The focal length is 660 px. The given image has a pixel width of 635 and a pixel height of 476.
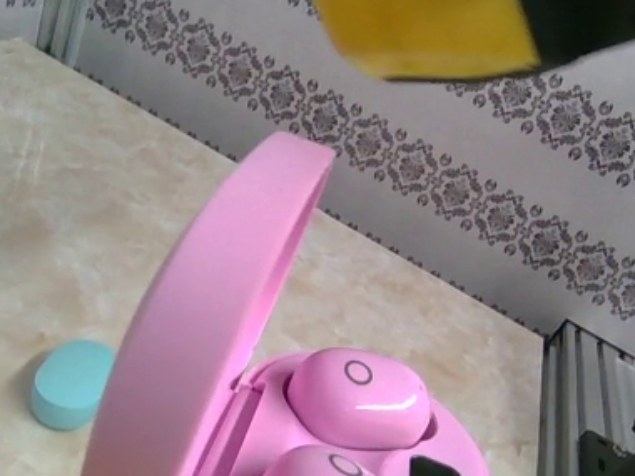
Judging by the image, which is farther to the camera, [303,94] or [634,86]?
[303,94]

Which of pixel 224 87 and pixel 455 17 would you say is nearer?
pixel 455 17

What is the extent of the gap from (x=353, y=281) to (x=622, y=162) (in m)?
0.319

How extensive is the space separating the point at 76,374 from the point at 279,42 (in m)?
0.513

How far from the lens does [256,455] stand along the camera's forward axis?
0.260 feet

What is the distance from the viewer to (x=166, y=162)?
0.698 metres

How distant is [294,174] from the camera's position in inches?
3.07

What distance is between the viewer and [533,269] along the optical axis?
0.769 metres

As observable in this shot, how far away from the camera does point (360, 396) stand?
8.8 cm

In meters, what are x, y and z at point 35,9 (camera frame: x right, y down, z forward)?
(-0.340, -0.276, 0.820)

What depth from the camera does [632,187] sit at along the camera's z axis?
0.704 m

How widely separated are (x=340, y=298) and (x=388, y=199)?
221 millimetres

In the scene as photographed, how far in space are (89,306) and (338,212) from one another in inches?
16.23

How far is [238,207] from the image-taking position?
7.1 cm

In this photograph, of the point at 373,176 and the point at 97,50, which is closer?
the point at 373,176

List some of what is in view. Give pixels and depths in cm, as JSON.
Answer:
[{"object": "open pink charging case", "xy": [214, 363], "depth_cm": 6.3}]

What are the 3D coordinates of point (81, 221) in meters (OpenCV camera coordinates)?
(-0.196, -0.013, 0.553)

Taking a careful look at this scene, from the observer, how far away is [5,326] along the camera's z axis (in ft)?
1.392
